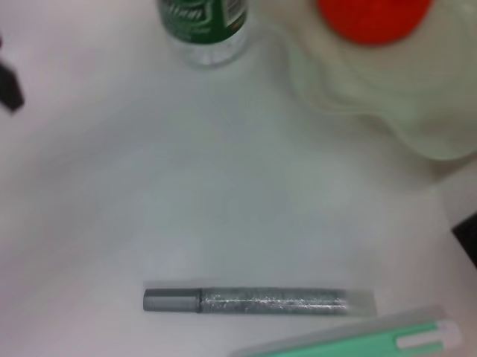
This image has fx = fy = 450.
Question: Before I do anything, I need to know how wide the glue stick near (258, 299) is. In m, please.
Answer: A gripper closing on the glue stick near (258, 299) needs an opening of about 0.015 meters.

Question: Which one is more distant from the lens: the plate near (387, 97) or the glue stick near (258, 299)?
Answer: Between the plate near (387, 97) and the glue stick near (258, 299), the one lying at greater depth is the plate.

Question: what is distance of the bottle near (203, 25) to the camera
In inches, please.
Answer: Seen from the camera, the bottle near (203, 25) lies at a depth of 11.0 inches.

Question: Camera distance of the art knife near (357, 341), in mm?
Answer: From the viewpoint of this photo, the art knife near (357, 341) is 249 millimeters away.

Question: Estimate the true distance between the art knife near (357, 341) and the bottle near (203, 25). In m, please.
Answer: From the art knife near (357, 341) to the bottle near (203, 25) it is 0.206 meters.

